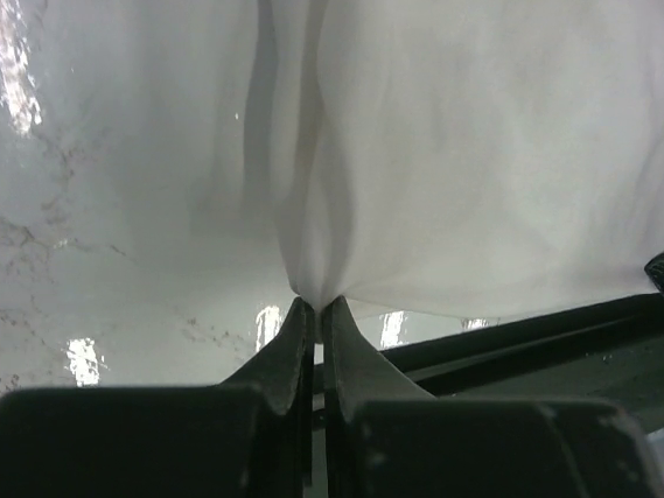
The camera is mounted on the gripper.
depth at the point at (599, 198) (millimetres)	208
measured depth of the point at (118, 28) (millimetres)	111
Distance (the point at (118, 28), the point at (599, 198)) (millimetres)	201
